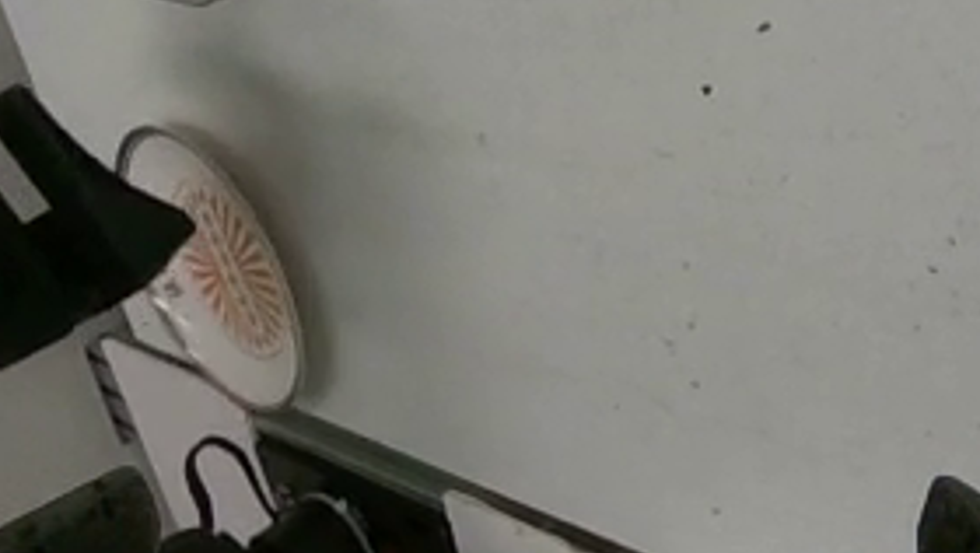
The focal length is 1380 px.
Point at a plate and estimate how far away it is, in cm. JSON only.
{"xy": [222, 299], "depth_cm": 82.1}
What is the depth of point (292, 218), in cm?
72.7
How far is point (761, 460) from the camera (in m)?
0.549
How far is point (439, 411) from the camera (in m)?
0.713
